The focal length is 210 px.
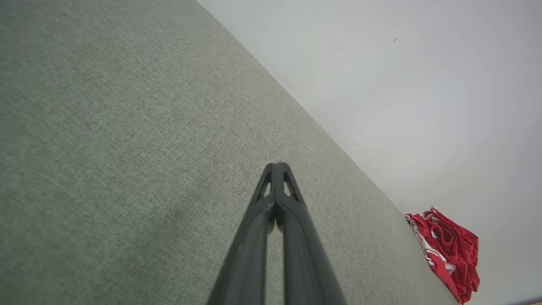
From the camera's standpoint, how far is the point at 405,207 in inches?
29.21

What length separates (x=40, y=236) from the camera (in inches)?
3.54

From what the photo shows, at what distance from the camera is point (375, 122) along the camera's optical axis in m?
0.608

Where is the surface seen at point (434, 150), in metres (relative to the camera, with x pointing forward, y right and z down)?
(0.619, 0.495, -0.008)

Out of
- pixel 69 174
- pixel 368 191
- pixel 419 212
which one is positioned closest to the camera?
pixel 69 174

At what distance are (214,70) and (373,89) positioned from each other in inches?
18.54

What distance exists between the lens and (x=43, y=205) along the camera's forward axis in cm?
9.7

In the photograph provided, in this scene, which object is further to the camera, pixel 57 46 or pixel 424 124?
pixel 424 124

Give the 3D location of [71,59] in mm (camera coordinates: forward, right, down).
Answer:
(143, -140, -66)

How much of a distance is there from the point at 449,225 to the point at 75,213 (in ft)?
2.225

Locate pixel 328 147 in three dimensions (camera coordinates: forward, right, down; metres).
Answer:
(0.372, 0.101, -0.008)

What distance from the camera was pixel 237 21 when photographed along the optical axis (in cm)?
53.1

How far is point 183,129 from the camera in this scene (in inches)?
6.79

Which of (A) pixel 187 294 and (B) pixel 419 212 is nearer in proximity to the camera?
(A) pixel 187 294

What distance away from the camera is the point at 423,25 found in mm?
477

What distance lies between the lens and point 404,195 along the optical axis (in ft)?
2.354

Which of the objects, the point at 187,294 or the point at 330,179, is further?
the point at 330,179

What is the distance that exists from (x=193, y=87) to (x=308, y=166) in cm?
16.1

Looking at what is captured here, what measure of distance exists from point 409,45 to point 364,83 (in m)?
0.127

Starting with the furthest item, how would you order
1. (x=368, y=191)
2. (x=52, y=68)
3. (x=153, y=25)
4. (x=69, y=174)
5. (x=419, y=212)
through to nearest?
(x=419, y=212), (x=368, y=191), (x=153, y=25), (x=52, y=68), (x=69, y=174)

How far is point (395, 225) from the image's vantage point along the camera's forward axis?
0.402 metres

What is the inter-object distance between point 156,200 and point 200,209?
0.097 ft

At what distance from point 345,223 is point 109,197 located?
0.243 meters
